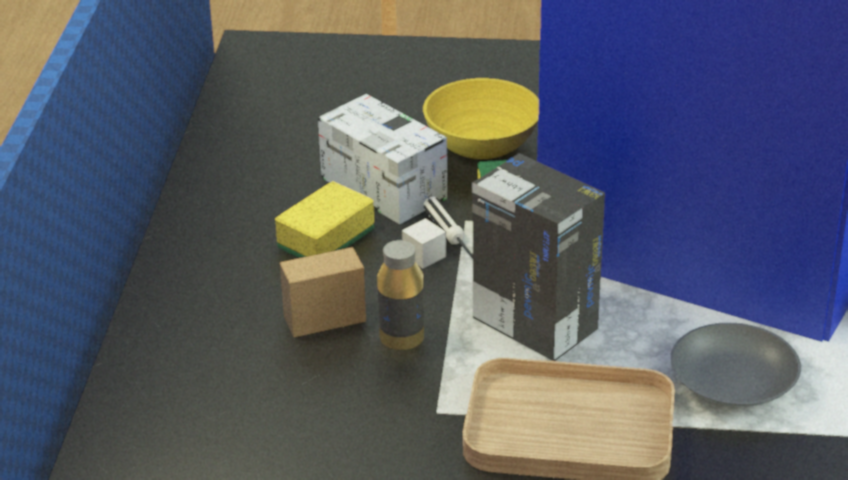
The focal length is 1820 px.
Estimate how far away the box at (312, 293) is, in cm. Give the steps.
Real size: about 7.9 cm
Endpoints: (283, 300), (363, 283)
Size in pixels = sqrt((363 - 283)^2 + (300 - 283)^2) = 82 px
Depth = focal length * real size / size in pixels = 1820 * 7.9 / 82 = 175.3 cm
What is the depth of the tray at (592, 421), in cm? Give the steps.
Real size: about 18.6 cm
Endpoints: (467, 412), (671, 428)
Size in pixels = sqrt((671 - 467)^2 + (428 - 412)^2) = 205 px
Depth = focal length * real size / size in pixels = 1820 * 18.6 / 205 = 165.1 cm
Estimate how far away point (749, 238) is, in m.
1.732
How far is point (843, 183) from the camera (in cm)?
164.9
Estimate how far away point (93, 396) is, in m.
1.708
